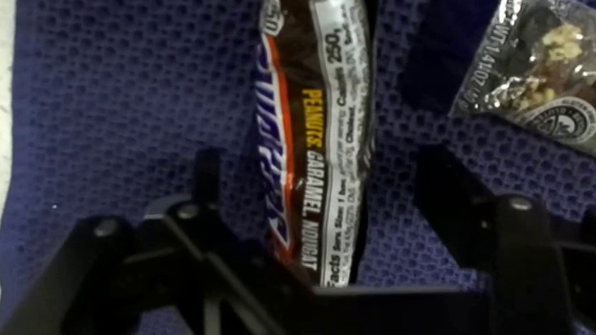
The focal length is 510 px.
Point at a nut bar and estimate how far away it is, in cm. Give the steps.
Location: (542, 63)
Edges: (537, 131), (576, 1)
Apparent span = √((576 - 537)² + (131 - 1)²) = 136 px
True span ≈ 3.7 cm
Depth = focal length × true span / apparent span = 510 × 3.7 / 136 = 13.9 cm
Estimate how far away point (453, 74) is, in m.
0.148
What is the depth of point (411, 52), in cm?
15.3
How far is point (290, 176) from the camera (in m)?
0.159
